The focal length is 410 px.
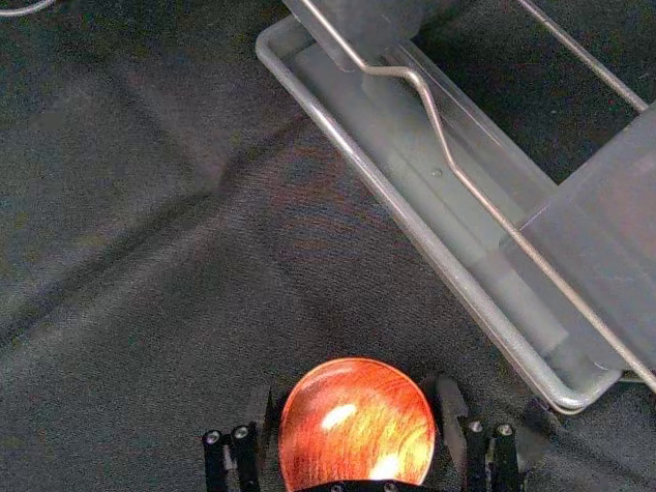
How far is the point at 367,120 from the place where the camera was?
21.3 centimetres

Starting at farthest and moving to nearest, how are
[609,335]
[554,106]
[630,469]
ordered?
[554,106], [630,469], [609,335]

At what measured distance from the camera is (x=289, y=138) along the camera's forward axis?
22.4cm

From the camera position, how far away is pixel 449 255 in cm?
18.7

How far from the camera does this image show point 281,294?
198 millimetres

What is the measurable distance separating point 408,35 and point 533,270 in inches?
4.48

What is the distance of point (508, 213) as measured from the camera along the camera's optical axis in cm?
19.7

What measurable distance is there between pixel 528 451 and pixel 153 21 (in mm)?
309

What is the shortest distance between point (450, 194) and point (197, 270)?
0.431 ft

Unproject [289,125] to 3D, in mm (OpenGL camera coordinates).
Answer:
(-21, 67, -226)

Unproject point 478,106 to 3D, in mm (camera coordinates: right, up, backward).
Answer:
(82, 76, -222)

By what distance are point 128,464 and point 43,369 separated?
62 mm

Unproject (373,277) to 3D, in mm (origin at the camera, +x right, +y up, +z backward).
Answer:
(22, -15, -199)

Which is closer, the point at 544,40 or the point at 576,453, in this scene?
the point at 576,453

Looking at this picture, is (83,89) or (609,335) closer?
(609,335)

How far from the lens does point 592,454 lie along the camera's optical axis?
0.17m

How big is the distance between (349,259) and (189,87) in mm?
139

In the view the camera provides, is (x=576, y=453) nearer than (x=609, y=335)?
No

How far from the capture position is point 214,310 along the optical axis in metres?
0.20

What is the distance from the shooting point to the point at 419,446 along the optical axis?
146 millimetres

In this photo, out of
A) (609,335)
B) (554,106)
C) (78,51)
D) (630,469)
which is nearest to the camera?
(609,335)

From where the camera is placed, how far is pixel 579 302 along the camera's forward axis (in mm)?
114

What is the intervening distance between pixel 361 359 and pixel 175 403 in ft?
0.30
